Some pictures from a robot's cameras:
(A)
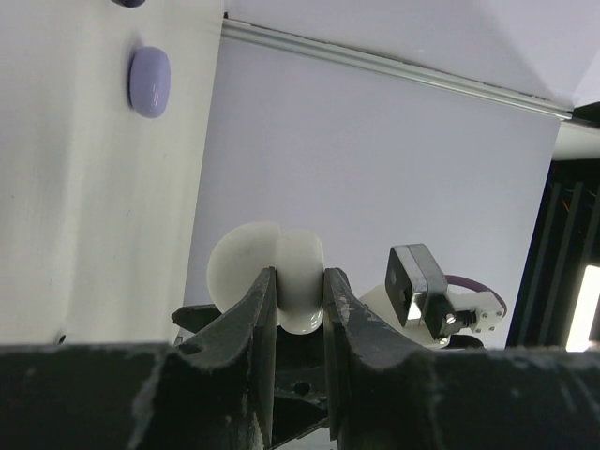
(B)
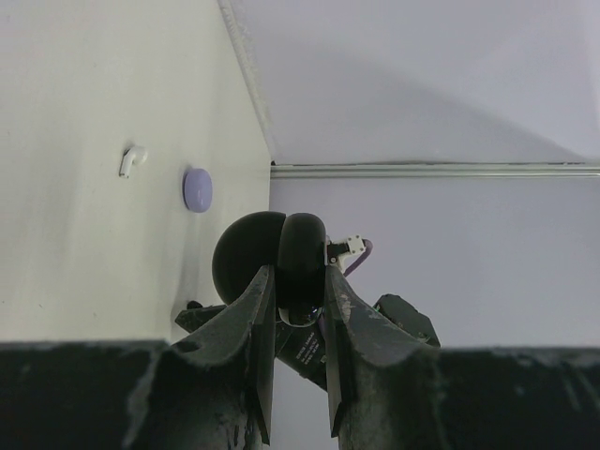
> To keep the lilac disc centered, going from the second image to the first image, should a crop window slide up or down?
up
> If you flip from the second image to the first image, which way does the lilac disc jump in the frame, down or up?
up
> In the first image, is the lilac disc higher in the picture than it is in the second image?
yes
